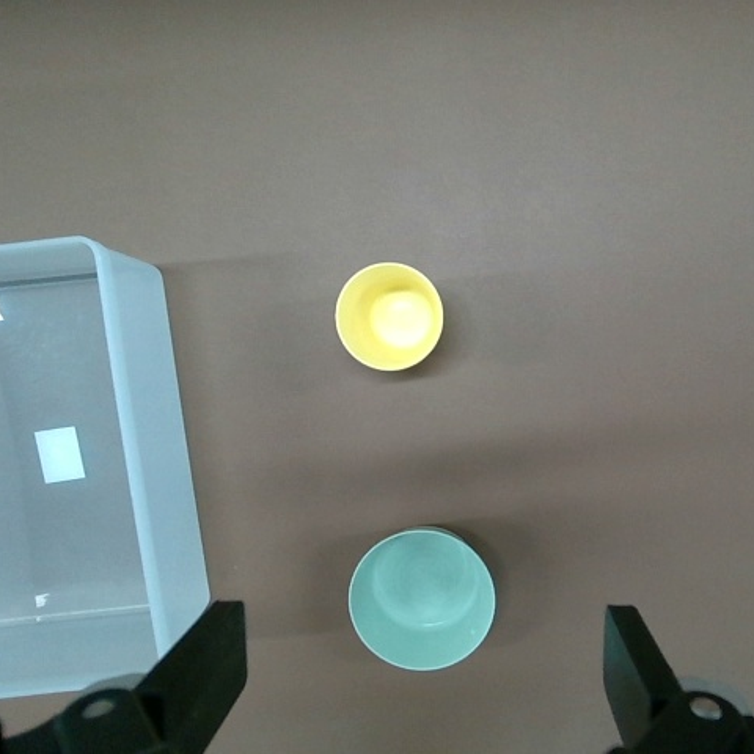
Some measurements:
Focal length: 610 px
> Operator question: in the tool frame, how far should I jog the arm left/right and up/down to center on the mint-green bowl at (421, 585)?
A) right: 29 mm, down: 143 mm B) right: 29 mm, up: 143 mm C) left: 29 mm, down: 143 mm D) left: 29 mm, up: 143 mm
C)
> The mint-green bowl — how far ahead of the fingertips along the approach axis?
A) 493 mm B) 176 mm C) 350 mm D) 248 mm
C)
